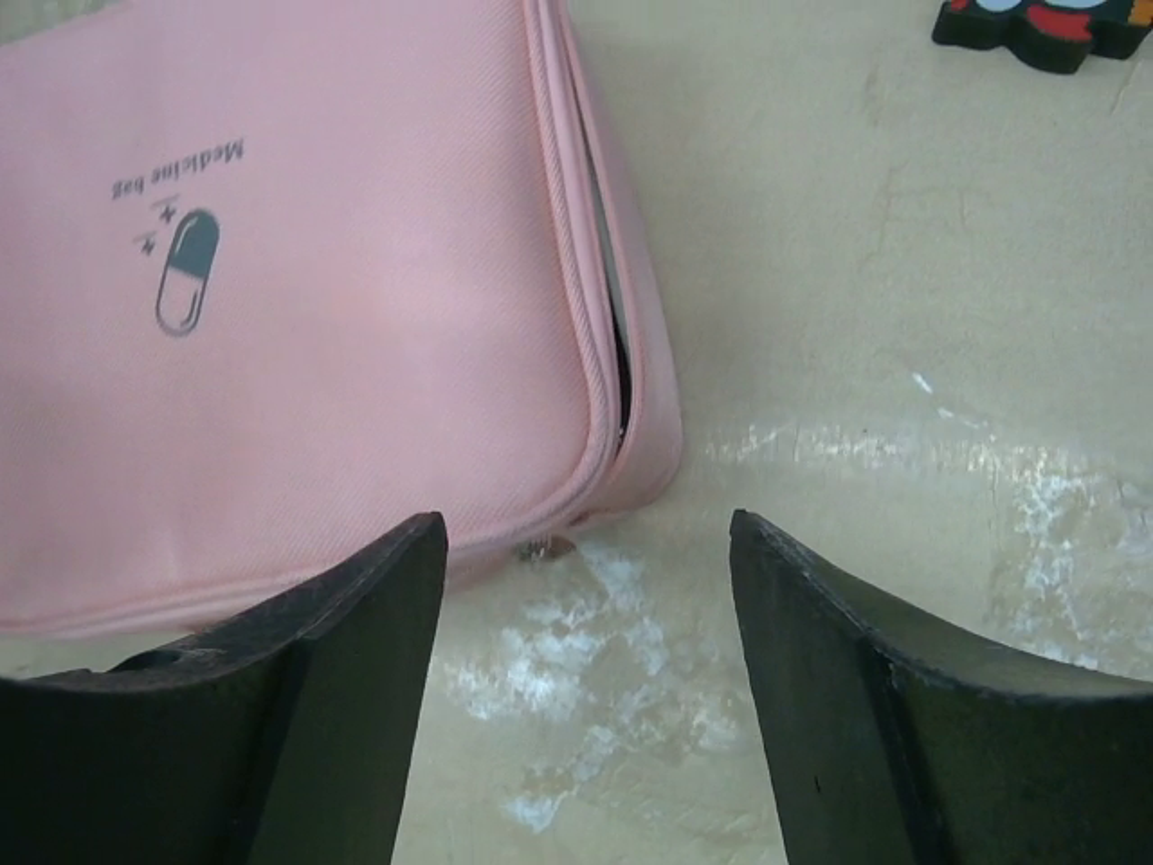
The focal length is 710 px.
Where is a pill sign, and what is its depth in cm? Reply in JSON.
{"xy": [190, 260], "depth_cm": 22.0}
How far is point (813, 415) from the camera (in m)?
0.272
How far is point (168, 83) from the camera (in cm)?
23.2
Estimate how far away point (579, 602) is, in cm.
28.7
